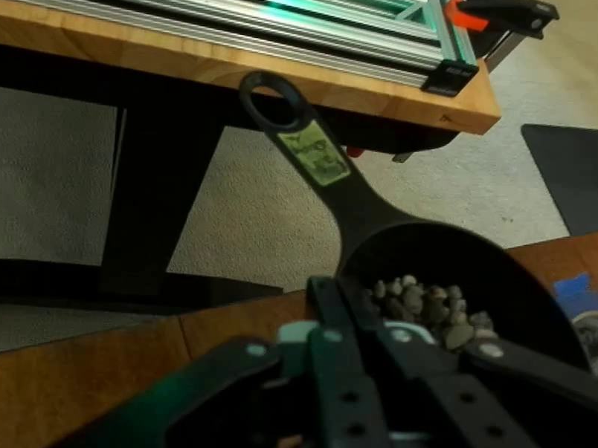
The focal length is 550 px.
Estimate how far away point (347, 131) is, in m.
0.545
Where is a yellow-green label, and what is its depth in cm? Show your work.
Location: (309, 144)
Edges: (299, 131), (338, 180)
Span in pixels = √((338 - 299)² + (180 - 131)²) = 63 px
Physical span ≈ 2.2 cm
Depth = focal length · physical span / span in pixels = 550 · 2.2 / 63 = 19.2 cm
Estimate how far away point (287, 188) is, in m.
1.322
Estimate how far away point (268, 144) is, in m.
1.373
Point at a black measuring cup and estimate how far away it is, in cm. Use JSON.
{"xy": [395, 244], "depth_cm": 18.2}
